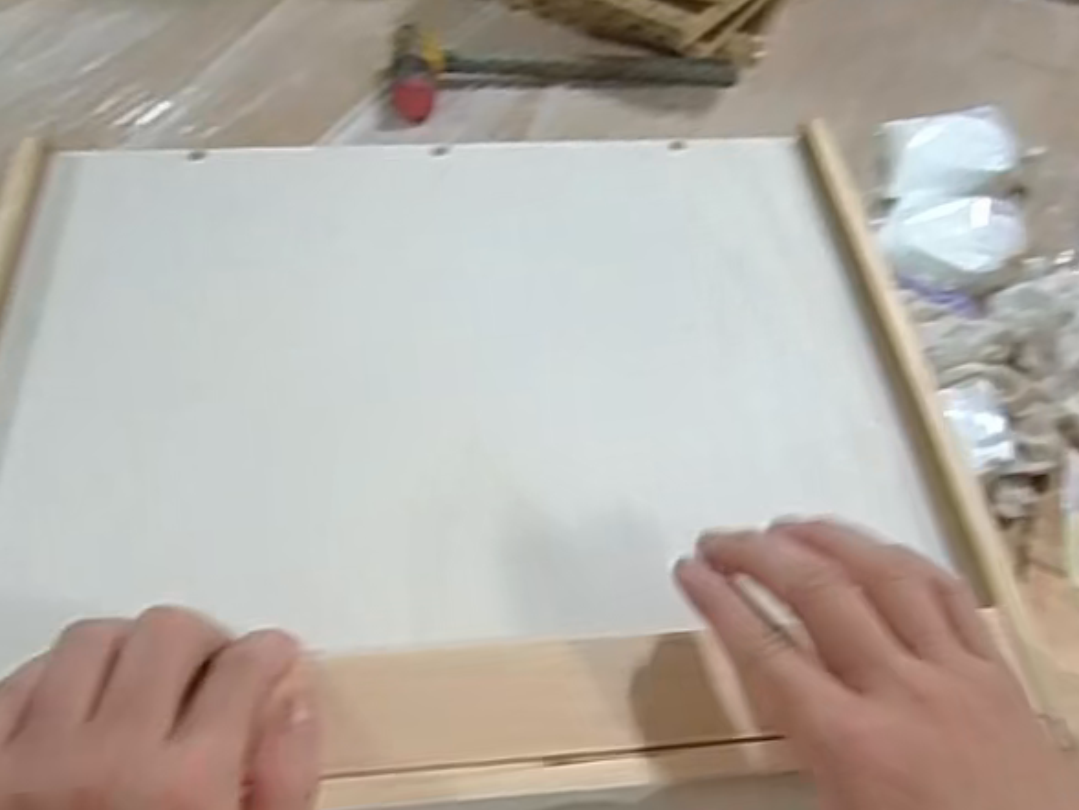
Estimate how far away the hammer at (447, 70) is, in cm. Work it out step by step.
Opposite edges: (392, 42), (737, 81)
Actual size across the view ≈ 32.9 cm
Size in pixels = √((737 − 392)² + (81 − 42)²) = 347 px
Focal length ≈ 1090 px
Depth = focal length × actual size ÷ size in pixels = 1090 × 32.9 ÷ 347 = 103.3 cm
